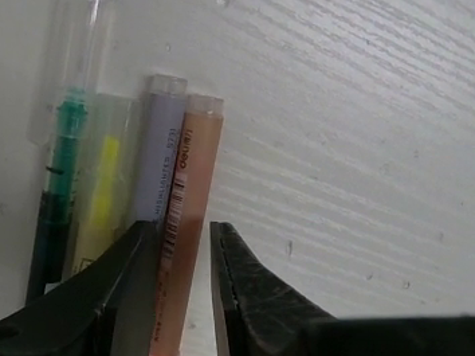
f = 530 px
A box must be placed so both the lilac pen at x=156, y=160 and the green pen at x=54, y=208 are to its right in the image. Which one should it sit just beside, the green pen at x=54, y=208 or the lilac pen at x=156, y=160? Answer: the green pen
Seen from the camera, is the motion right or left when the hand shifts sideways from where the green pen at x=54, y=208 is to where the orange pen at x=192, y=168 is? Answer: right
Counting pixel columns from the left edge, does the lilac pen at x=156, y=160 come after the middle column? Answer: no
